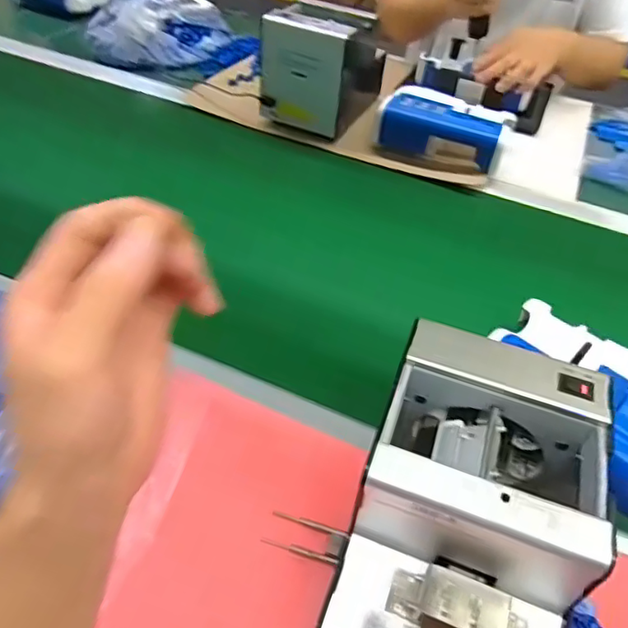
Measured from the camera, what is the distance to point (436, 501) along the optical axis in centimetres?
28.6

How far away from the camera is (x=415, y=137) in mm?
751

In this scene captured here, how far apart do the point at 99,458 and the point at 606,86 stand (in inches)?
43.02

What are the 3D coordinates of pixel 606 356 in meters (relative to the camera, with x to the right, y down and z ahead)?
(0.263, 0.038, 0.497)

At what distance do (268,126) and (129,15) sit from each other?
323mm

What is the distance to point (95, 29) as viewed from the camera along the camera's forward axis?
89.8 cm

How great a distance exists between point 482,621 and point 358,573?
69mm

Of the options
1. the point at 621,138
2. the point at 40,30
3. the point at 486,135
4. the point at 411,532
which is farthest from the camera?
the point at 40,30

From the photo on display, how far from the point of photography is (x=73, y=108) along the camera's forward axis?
3.963 feet

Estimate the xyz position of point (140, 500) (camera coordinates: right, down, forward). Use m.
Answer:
(-0.120, 0.128, 0.400)

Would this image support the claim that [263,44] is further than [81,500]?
Yes

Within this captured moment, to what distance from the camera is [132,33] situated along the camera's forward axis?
89.0 cm

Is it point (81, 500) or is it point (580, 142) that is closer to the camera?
point (81, 500)

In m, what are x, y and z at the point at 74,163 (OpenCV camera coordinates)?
(-0.552, -0.350, 1.297)

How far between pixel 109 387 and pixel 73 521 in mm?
64

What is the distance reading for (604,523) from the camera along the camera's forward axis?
0.903 ft

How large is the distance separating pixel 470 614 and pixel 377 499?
7.6cm

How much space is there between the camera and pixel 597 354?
0.500 meters

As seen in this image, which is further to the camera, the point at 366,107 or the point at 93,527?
the point at 366,107

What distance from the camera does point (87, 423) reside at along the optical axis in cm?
20.4

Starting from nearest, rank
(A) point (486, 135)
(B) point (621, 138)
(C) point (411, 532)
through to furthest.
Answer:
(C) point (411, 532) → (A) point (486, 135) → (B) point (621, 138)

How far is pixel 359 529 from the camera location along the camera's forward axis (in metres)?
0.333

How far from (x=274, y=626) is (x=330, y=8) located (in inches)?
30.00
